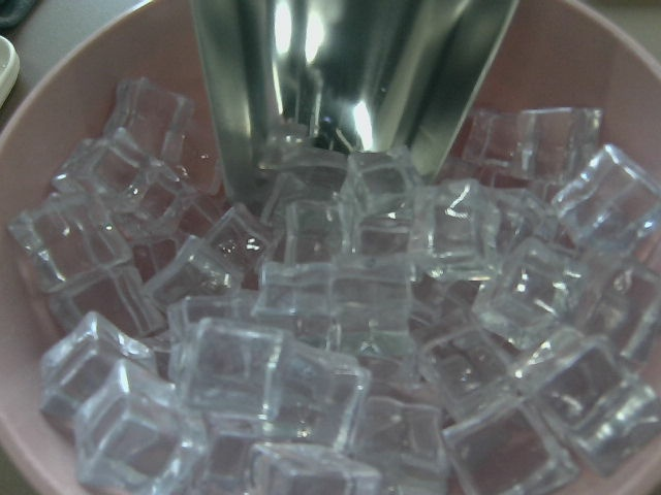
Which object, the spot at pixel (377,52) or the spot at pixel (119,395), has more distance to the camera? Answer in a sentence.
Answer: Comparing the spot at pixel (377,52) with the spot at pixel (119,395), the object at greater depth is the spot at pixel (377,52).
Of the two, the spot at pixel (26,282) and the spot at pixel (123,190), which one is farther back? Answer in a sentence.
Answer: Of the spot at pixel (26,282) and the spot at pixel (123,190), the more remote from the camera is the spot at pixel (123,190).
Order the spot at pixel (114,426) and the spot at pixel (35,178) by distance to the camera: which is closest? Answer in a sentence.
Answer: The spot at pixel (114,426) and the spot at pixel (35,178) differ in depth, and the closer of them is the spot at pixel (114,426).
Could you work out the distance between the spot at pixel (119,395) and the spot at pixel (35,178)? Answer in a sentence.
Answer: The direct distance between the spot at pixel (119,395) and the spot at pixel (35,178) works out to 87 mm.
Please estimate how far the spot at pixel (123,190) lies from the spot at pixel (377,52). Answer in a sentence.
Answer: The spot at pixel (123,190) and the spot at pixel (377,52) sit about 100 mm from each other.
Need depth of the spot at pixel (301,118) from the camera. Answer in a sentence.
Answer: Measured from the camera, the spot at pixel (301,118) is 183 mm away.
